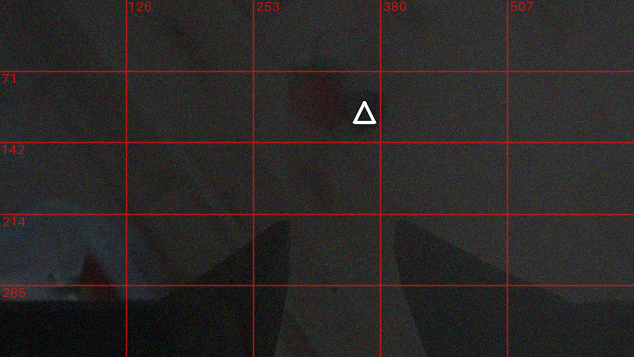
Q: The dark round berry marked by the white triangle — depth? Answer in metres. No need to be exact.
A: 0.18
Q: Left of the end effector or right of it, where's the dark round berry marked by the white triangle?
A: right
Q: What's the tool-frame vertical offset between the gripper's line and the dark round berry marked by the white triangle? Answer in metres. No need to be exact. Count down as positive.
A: -0.03
